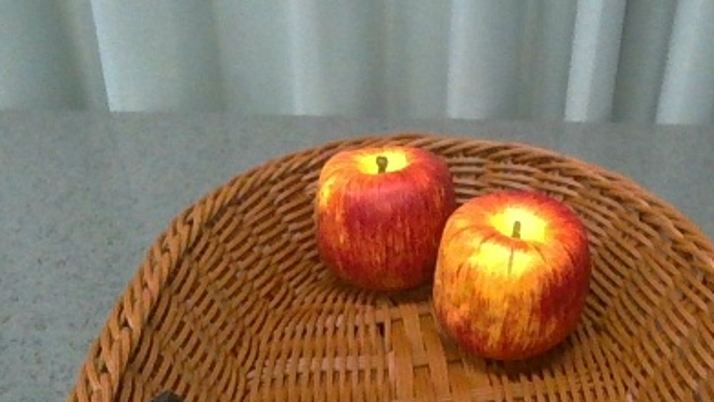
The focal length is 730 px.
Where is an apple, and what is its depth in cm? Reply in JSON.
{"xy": [512, 280], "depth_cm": 28.5}
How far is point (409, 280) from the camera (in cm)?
34.1
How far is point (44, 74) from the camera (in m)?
0.66
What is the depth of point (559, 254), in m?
0.29
